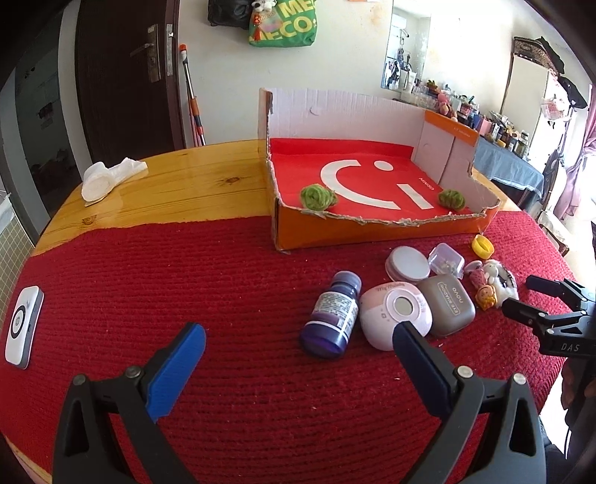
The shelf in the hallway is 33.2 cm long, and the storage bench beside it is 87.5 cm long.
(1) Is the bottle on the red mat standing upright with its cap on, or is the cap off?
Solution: The bottle is standing upright with its cap on.
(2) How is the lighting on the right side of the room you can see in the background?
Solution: Very bright, partly overexposed
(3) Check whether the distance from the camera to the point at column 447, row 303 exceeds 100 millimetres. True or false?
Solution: true
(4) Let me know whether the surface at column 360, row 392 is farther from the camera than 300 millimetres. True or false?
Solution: false
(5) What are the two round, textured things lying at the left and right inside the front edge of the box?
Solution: Green balls
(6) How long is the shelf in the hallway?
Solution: 33.2 cm
